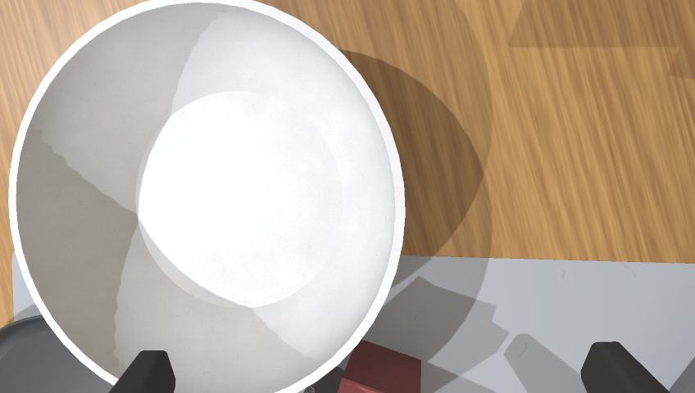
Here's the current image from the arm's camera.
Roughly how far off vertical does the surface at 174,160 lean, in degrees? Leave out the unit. 90
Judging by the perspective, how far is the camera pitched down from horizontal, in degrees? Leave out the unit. 81
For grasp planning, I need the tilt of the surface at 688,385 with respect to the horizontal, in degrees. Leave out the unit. 90
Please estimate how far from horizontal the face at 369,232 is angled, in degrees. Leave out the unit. 51
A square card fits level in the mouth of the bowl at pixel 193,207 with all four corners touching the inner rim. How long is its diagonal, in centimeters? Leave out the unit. 18.7
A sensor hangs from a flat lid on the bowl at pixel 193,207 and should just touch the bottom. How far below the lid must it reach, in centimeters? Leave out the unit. 5.1
